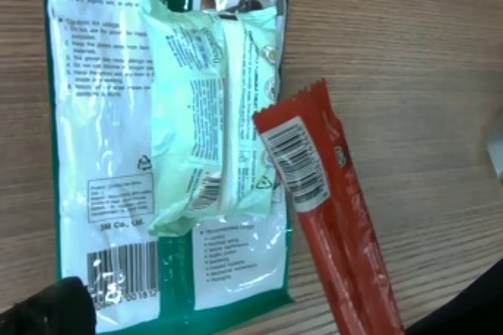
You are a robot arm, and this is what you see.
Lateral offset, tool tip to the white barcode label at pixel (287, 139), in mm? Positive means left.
12
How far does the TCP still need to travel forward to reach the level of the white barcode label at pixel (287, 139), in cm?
8.1
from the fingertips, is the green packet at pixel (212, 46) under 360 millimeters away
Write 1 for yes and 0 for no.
1
